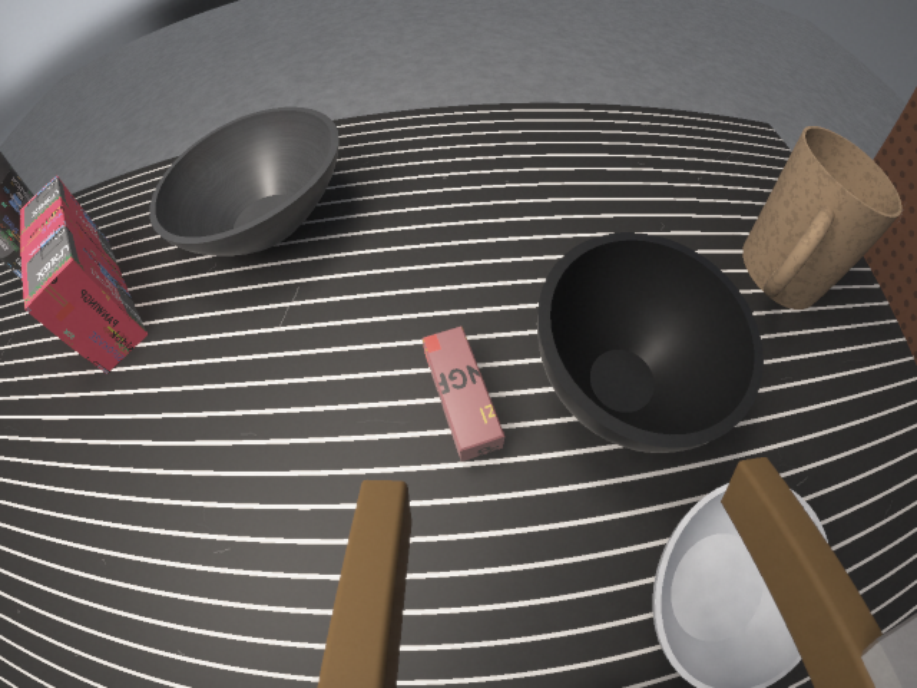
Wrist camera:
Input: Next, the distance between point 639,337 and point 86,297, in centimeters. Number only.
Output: 31.0
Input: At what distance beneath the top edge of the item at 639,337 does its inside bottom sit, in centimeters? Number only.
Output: 5.4
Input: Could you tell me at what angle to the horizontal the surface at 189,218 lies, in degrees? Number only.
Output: 53
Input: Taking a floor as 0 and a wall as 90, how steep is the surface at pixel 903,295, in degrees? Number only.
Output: 90
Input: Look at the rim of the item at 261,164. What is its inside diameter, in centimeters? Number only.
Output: 12.3
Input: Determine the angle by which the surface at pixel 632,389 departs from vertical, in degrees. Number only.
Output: 90
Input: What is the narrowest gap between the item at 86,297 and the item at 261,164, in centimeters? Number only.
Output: 4.7
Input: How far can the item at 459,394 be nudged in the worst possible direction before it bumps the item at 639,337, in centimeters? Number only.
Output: 2.8
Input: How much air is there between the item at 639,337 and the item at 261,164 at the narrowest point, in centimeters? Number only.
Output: 13.5
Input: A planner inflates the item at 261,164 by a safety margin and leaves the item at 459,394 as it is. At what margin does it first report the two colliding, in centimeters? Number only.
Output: 9.9
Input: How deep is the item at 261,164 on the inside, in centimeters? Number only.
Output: 5.1
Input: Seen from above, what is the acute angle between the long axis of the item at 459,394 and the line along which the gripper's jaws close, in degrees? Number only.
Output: 72
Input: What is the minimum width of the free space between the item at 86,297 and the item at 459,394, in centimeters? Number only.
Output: 18.8
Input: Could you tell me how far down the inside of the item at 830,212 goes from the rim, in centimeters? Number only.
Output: 9.3
